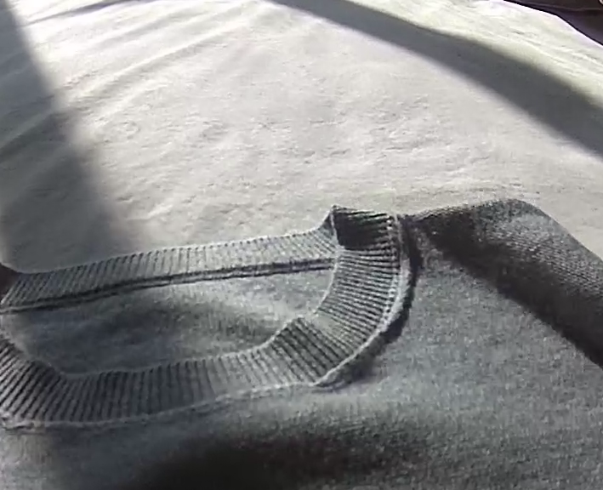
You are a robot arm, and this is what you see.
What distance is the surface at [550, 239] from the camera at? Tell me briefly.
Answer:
23.1 cm from the camera.
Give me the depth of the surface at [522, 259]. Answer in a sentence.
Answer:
The camera is 22.8 cm from the surface at [522, 259].
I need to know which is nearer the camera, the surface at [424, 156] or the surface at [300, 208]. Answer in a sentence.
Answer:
Pretty sure it's the surface at [300, 208].
